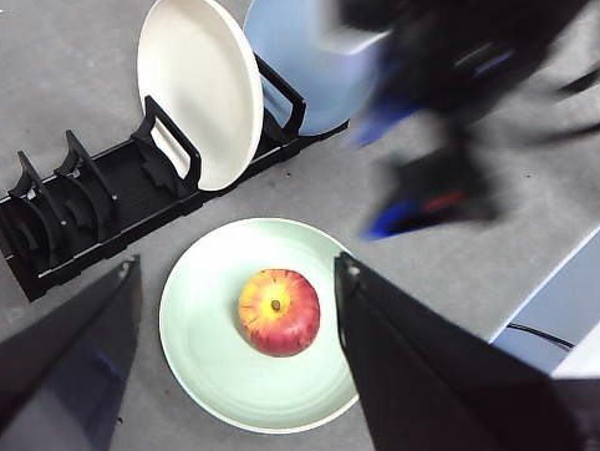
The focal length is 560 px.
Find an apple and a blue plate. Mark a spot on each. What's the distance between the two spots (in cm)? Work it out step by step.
Apple: pixel (278, 302), depth ≈ 47.0 cm
Blue plate: pixel (331, 70), depth ≈ 62.7 cm
Offset in the image plane ≈ 22.8 cm
Depth offset = 62.7 - 47.0 = 15.7 cm
Distance = √(offset in the image plane² + depth offset²) = √(22.8² + 15.7²) = 27.7 cm
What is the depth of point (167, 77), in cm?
61.1
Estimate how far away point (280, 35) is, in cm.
67.1
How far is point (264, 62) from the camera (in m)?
0.652
